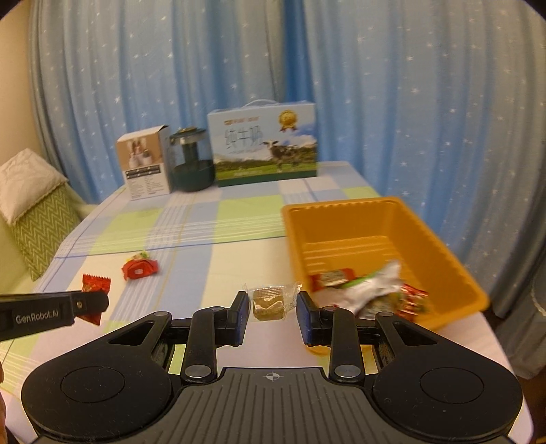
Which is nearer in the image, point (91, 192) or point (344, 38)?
point (344, 38)

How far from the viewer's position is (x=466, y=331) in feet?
0.798

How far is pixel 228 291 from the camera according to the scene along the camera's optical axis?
35.9 cm

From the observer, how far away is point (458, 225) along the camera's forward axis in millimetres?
898

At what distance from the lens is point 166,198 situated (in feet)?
2.131

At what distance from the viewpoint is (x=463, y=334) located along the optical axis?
0.241 m

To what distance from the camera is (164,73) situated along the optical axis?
78.3 centimetres

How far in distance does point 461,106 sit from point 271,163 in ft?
2.363

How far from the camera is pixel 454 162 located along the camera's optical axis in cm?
75.8

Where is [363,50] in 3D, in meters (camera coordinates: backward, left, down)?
(-0.608, -0.289, -0.584)

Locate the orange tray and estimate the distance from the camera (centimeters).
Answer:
[355,218], 42.4 centimeters

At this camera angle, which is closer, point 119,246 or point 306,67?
point 119,246

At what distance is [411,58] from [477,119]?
339mm

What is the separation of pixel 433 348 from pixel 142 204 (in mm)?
718

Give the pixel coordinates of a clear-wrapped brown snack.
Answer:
[270, 302]

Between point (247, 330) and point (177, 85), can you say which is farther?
point (177, 85)

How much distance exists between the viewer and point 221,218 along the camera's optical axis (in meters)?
0.537

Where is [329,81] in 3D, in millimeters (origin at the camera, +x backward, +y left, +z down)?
(-688, -183, -487)

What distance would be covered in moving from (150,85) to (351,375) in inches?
44.25
